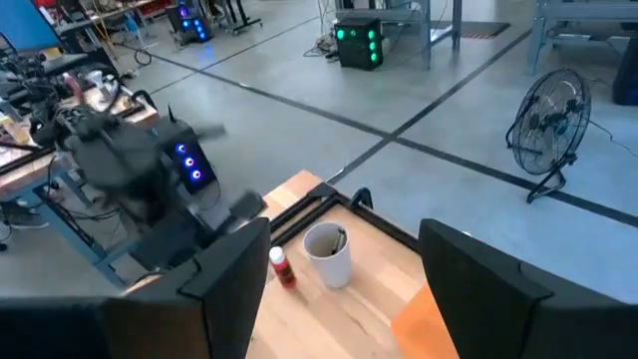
Depth comparison between pixel (x=42, y=95) and pixel (x=470, y=30): which is farther?
Looks like pixel (x=470, y=30).
In terms of depth, which comes first from the camera: pixel (x=608, y=141) or pixel (x=263, y=238)?
Pretty sure it's pixel (x=263, y=238).
What's the camera depth reading for pixel (x=315, y=296)?
It's 2.1 feet away.
Tell me how far into the scene pixel (x=28, y=289) sits, measured from the camera.
I'd say 6.7 feet.
How far would I have to move to get from pixel (x=263, y=238) to pixel (x=608, y=141) in a straight line?
The distance is about 8.5 feet.
